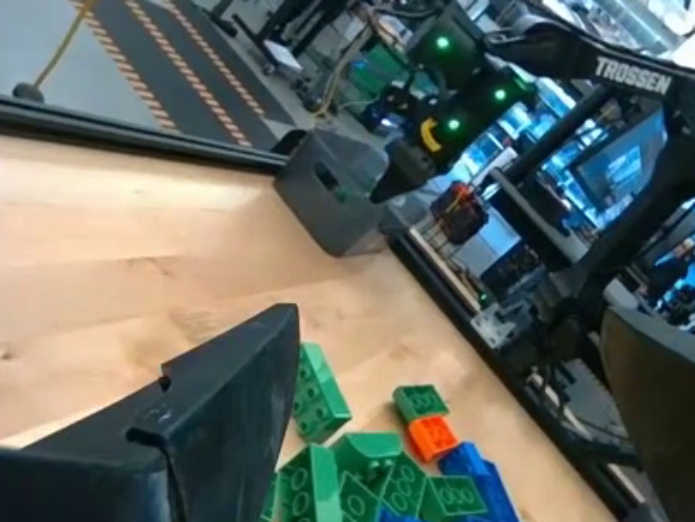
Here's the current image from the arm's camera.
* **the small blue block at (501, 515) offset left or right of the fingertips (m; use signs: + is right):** +0.077
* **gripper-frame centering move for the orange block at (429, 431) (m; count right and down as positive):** (+0.017, +0.264)
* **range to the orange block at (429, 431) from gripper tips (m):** 0.400
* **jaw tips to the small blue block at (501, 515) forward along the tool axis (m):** 0.263
